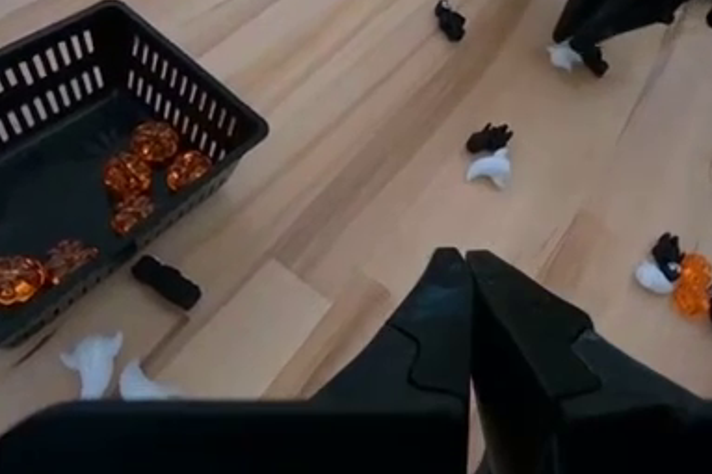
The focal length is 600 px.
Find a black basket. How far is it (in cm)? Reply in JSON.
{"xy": [21, 119], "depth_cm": 29.6}
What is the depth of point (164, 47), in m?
0.306
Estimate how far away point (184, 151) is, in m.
0.328
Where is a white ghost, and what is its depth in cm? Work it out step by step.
Pixel: (92, 357)
Edge pixels: (86, 337), (109, 381)
Apparent size = sqrt((109 - 86)^2 + (381 - 337)^2) = 50 px
Actual size: about 2.3 cm
Distance = focal length * actual size / apparent size = 600 * 2.3 / 50 = 27.6 cm
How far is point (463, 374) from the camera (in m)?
0.064
